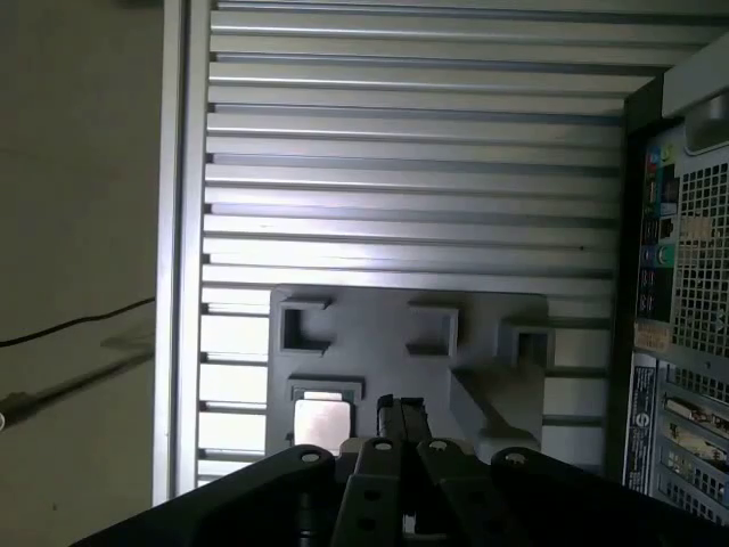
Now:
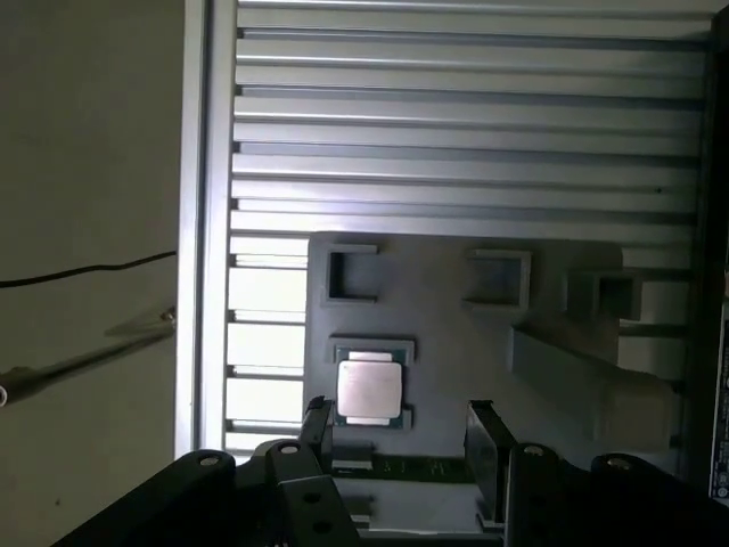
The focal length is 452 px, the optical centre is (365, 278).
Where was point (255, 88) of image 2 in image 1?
[225, 155]
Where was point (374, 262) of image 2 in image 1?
[328, 312]
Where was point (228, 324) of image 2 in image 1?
[200, 364]
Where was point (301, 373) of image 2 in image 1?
[264, 407]
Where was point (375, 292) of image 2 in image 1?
[330, 337]
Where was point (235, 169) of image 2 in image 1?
[206, 228]
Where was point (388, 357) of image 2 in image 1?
[339, 396]
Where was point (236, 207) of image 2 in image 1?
[207, 262]
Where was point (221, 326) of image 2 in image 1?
[194, 366]
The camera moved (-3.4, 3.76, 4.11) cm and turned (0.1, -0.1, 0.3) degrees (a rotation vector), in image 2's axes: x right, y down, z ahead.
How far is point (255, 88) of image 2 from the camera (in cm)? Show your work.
Match in image 1: (225, 155)
Lens distortion: small
Without the rotation = (225, 155) rotated by (-0.1, 0.1, -0.3) degrees = (225, 157)
Disparity in y = 157 - 88 = 69 px
Pixels from centre = 157 - 278 = -121 px
Depth = (focal length * move down - pixels from centre * move ahead) / disparity = (452 * 3.76 - (-121) * 4.11) / 69 = (1699.52 - (-497.31)) / 69 = 2196.83 / 69 = 31.8 cm
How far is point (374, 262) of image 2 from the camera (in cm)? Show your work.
Match in image 1: (328, 312)
Lens distortion: small
Without the rotation = (328, 312) rotated by (-0.1, 0.1, -0.3) degrees = (329, 313)
Disparity in y = 313 - 262 = 51 px
Pixels from centre = 313 - 278 = 35 px
Depth = (focal length * move down - pixels from centre * move ahead) / disparity = (452 * 3.76 - 35 * 4.11) / 51 = (1699.52 - 143.85) / 51 = 1555.67 / 51 = 30.5 cm
